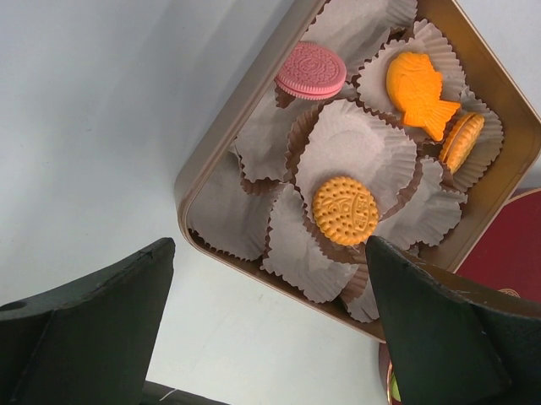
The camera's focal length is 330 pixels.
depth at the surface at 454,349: 77 mm
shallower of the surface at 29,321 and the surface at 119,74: the surface at 29,321
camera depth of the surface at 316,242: 230 mm
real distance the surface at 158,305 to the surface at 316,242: 127 mm
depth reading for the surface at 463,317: 74 mm
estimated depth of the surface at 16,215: 186 mm
